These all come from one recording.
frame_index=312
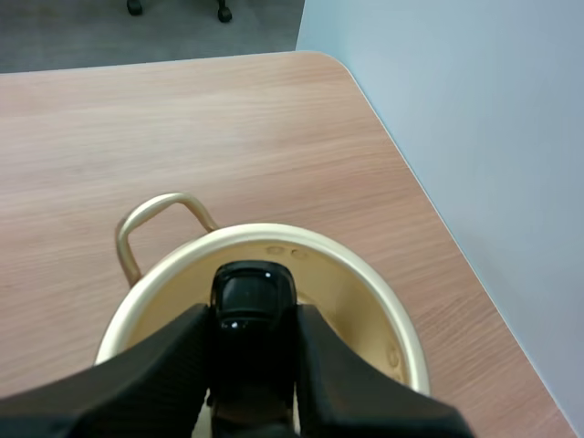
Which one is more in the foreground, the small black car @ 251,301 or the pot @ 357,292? The small black car
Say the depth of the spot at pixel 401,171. Approx. 35.1 cm
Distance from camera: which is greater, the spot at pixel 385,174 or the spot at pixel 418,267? The spot at pixel 385,174
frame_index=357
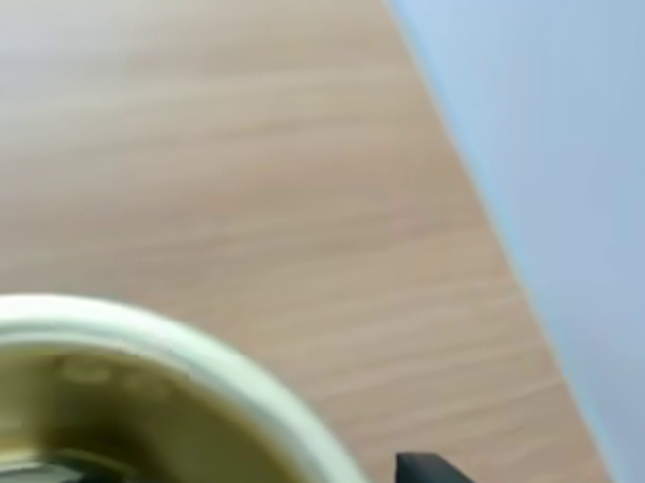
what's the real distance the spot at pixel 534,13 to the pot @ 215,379 Approx. 18.1 cm
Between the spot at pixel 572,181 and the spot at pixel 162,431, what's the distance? Approx. 16.7 cm
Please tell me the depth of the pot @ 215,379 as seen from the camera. Approx. 18.7 cm
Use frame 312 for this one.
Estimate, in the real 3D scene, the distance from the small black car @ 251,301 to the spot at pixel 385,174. Approx. 26.8 cm
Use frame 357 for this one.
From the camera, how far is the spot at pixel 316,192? Approx. 30.7 cm
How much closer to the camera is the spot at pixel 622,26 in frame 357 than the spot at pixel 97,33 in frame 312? 108.6 cm
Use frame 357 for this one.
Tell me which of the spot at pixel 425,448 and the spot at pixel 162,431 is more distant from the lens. The spot at pixel 425,448
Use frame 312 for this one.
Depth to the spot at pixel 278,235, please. Approx. 21.2 cm
